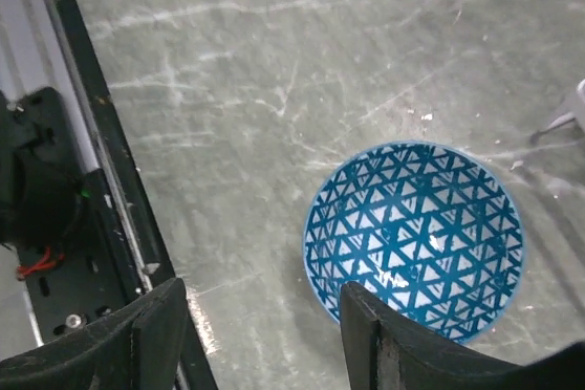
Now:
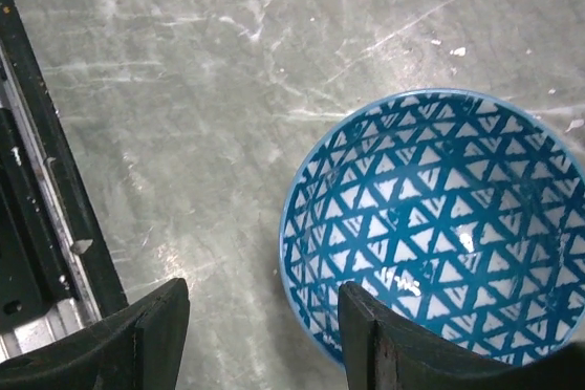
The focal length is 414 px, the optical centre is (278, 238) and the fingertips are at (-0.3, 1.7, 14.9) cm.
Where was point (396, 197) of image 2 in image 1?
[387, 220]
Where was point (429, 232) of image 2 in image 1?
[413, 244]
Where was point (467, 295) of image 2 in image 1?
[443, 288]
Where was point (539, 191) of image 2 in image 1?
[483, 207]
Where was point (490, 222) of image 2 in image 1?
[456, 234]
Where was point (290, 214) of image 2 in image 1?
[309, 227]
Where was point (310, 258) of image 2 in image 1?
[325, 261]
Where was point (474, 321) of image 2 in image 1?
[449, 306]
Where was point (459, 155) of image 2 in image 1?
[429, 187]
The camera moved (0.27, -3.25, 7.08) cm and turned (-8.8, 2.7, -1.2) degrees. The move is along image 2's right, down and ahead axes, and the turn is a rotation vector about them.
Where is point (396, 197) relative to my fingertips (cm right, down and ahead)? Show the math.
Match in image 1: (387, 220)
Lens distortion: small
With the camera's turn undone = (387, 220) rotated by (8.8, -2.7, 1.2) degrees = (369, 158)
Shift in y = 158 - 197 = -39 px
Pixels from centre = 158 - 238 = -80 px
Depth = (focal length * move down - pixels from centre * move ahead) / shift = (414 * (-3.25) - (-80) * 7.08) / (-39) = (-1345.5 - (-566.4)) / (-39) = -779.1 / (-39) = 20.0 cm
Right of the camera = (x - centre x) * depth / focal length = (396 - 278) * 20.0 / 414 = 5.7 cm
Down from the camera = (y - centre y) * depth / focal length = (197 - 238) * 20.0 / 414 = -2.0 cm
From the fingertips = (right, down, depth) - fingertips = (5.7, -2.0, 20.0) - (-0.3, 1.7, 14.9) = (6.0, -3.7, 5.1) cm
Between the fingers? no
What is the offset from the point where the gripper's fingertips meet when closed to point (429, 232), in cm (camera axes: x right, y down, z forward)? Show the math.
Match in image 1: (413, 244)
Lens distortion: small
With the camera's turn undone = (413, 244) rotated by (8.8, -2.7, 1.2) degrees = (393, 183)
Shift in y = 183 - 232 = -49 px
Pixels from centre = 183 - 238 = -55 px
Depth = (focal length * move down - pixels from centre * move ahead) / shift = (414 * (-3.25) - (-55) * 7.08) / (-49) = (-1345.5 - (-389.4)) / (-49) = -956.1 / (-49) = 19.5 cm
Right of the camera = (x - centre x) * depth / focal length = (429 - 278) * 19.5 / 414 = 7.1 cm
Down from the camera = (y - centre y) * depth / focal length = (232 - 238) * 19.5 / 414 = -0.3 cm
From the fingertips = (right, down, depth) - fingertips = (7.1, -0.3, 19.5) - (-0.3, 1.7, 14.9) = (7.4, -2.0, 4.6) cm
Between the fingers? no
